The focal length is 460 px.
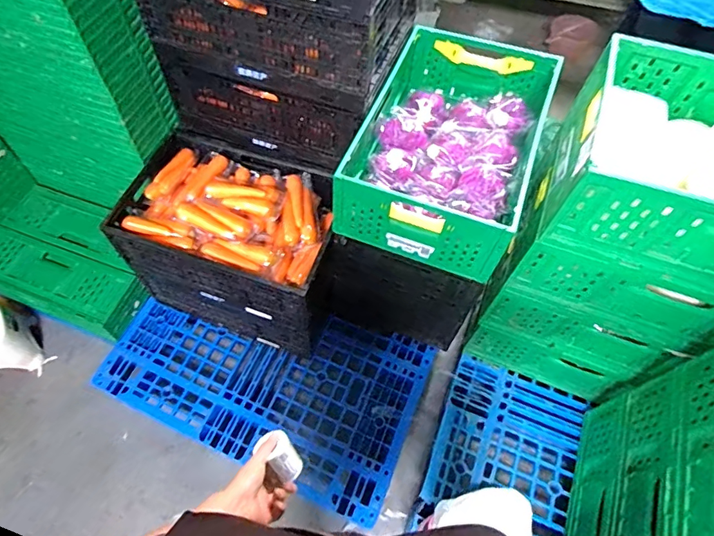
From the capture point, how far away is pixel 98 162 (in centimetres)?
131.6

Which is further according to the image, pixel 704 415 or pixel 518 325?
pixel 518 325

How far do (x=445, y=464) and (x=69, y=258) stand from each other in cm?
134.2

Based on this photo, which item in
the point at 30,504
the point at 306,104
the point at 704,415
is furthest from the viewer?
the point at 30,504

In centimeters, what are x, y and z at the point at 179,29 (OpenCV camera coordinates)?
(-43.2, -58.0, 107.4)

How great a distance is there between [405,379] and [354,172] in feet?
2.191

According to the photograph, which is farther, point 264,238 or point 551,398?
point 551,398

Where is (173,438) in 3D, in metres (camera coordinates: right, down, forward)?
(-0.583, 0.541, 1.401)

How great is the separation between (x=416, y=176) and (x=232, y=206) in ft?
1.641

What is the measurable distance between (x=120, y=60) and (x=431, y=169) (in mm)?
800

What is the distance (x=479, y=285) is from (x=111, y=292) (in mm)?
1088

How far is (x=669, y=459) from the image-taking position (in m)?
0.988

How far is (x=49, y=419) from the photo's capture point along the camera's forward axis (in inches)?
53.74

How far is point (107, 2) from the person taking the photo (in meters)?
0.959

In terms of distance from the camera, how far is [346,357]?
148.8 cm

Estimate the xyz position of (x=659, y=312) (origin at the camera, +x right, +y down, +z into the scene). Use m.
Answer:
(0.639, 0.094, 1.037)

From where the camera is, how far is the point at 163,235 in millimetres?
1155

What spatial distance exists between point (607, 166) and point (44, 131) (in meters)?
1.488

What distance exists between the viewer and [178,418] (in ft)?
4.456

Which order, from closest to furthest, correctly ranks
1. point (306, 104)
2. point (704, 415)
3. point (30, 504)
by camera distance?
point (704, 415) → point (306, 104) → point (30, 504)

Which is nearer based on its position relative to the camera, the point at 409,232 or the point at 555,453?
the point at 409,232

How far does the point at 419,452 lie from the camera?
1.503 meters

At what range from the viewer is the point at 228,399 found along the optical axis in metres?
1.389
